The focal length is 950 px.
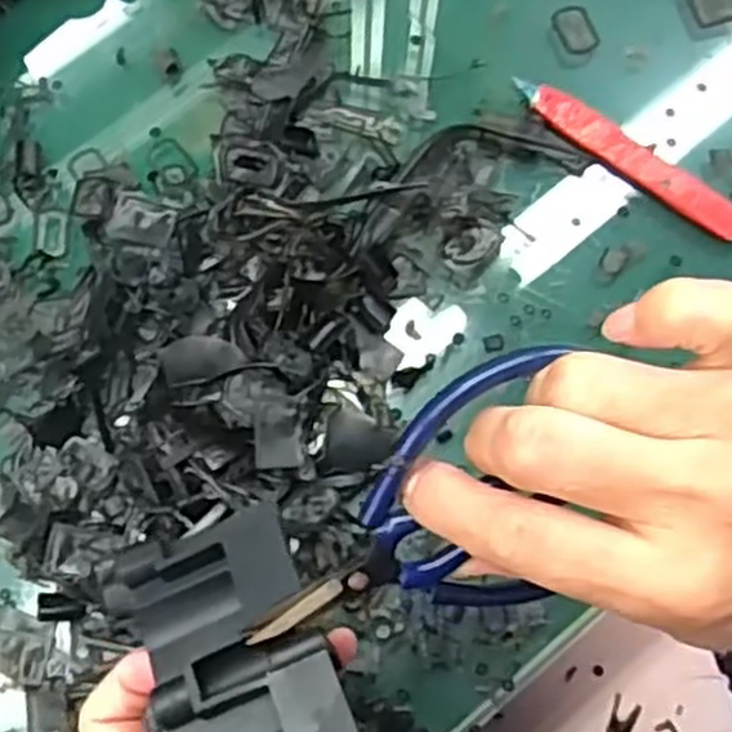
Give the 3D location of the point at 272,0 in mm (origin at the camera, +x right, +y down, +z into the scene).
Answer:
(-44, -173, 445)

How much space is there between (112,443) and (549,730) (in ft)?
0.922

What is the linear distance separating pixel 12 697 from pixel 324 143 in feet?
0.872

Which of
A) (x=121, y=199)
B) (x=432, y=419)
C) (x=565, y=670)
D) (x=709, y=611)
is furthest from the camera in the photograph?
(x=565, y=670)

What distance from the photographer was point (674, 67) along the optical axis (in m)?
0.448

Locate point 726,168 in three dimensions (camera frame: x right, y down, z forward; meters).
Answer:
(0.161, -0.089, 0.436)

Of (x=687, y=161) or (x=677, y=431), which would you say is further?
(x=687, y=161)

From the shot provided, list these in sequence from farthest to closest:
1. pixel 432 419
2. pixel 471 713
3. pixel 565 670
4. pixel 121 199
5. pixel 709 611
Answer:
pixel 565 670
pixel 121 199
pixel 471 713
pixel 432 419
pixel 709 611

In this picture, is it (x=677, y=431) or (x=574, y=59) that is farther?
(x=574, y=59)

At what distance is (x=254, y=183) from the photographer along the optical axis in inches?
15.86

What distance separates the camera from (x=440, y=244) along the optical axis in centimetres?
41.5

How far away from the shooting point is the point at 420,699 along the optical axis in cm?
36.3

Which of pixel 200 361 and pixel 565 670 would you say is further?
pixel 565 670

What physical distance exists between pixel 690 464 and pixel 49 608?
0.835 feet

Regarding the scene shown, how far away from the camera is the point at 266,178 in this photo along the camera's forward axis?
40.4 centimetres

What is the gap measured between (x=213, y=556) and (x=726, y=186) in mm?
292

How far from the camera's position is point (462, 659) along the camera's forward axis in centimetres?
36.7

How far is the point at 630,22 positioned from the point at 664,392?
297 mm

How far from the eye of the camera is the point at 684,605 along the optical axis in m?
0.212

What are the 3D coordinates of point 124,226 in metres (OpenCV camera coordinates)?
(-0.107, -0.062, 0.412)

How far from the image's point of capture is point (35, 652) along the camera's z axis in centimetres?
36.2

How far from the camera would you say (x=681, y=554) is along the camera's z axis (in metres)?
0.213

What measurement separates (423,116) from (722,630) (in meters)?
0.278
